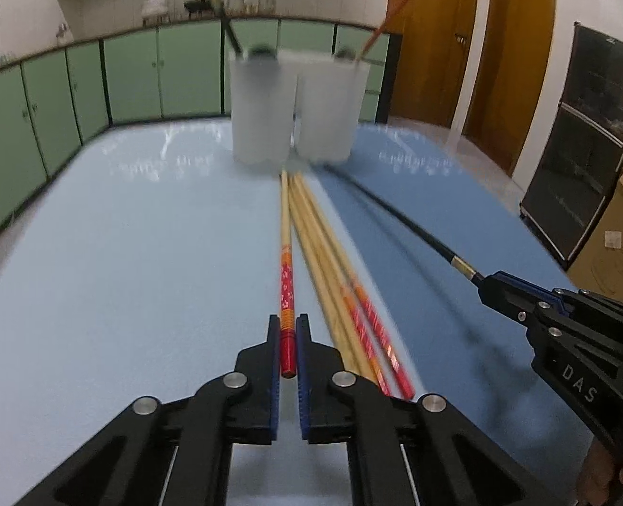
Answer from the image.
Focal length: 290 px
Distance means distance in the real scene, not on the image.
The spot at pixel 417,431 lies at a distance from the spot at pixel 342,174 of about 287mm.
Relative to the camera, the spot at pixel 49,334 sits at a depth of 128mm.
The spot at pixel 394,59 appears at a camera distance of 1642mm.
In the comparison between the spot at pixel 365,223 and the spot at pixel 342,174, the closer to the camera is the spot at pixel 365,223.
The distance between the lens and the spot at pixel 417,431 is 60mm.
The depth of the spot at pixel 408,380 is 147mm.
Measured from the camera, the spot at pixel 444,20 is 1792mm away.
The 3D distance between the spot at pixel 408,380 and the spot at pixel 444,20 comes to 2951mm.
